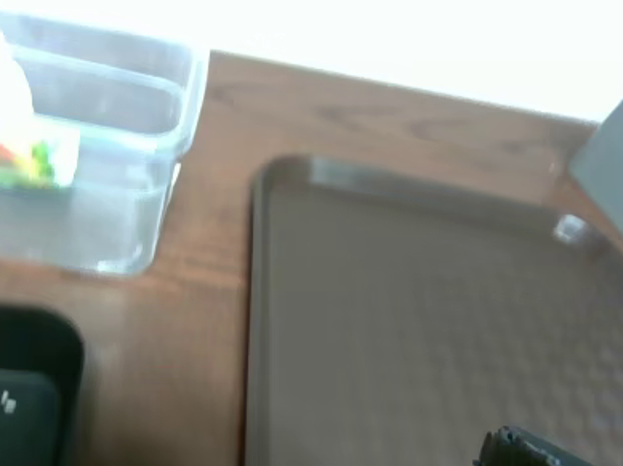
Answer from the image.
lateral correction for the brown serving tray @ x=460, y=319 ... Right by 0.146 m.
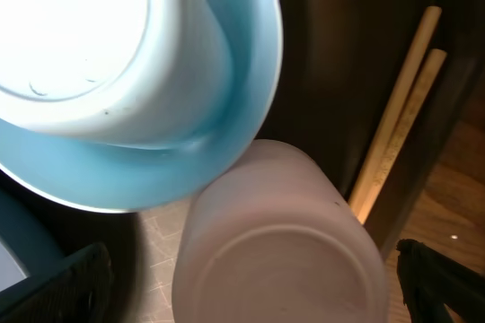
lateral correction for the black tray @ x=347, y=36 ... Right by 0.051 m.
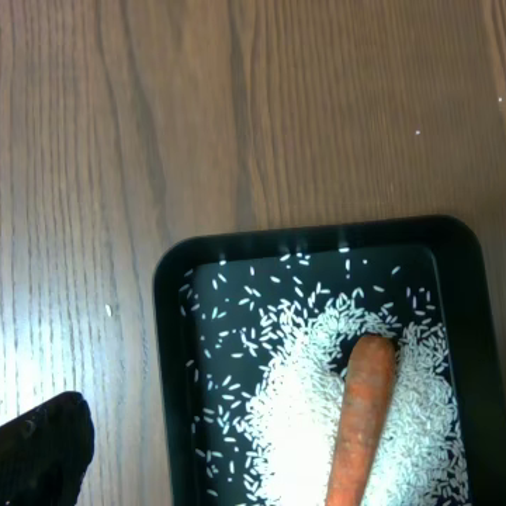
lateral correction for the carrot @ x=373, y=357 ... Right by 0.043 m.
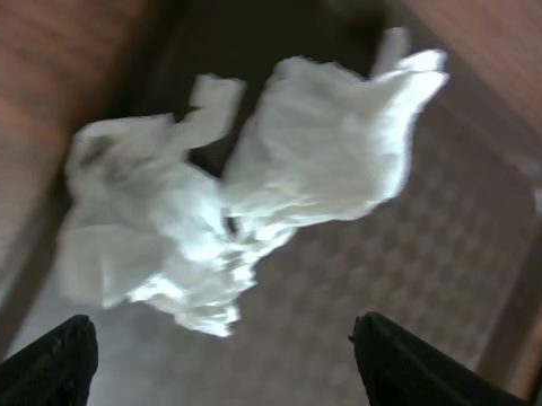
lateral correction for the brown serving tray @ x=447, y=263 ... Right by 0.143 m.
